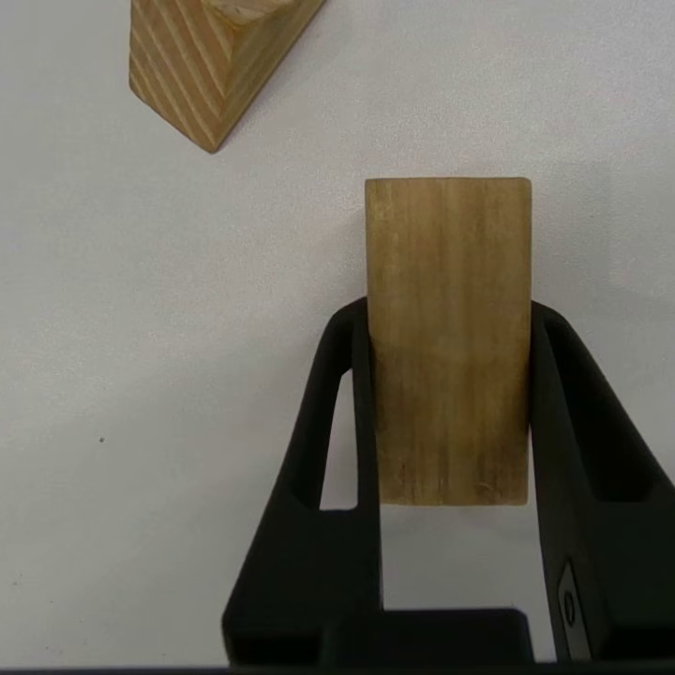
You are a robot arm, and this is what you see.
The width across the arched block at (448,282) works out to 2.8 centimeters.
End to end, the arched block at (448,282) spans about 5.9 centimeters.
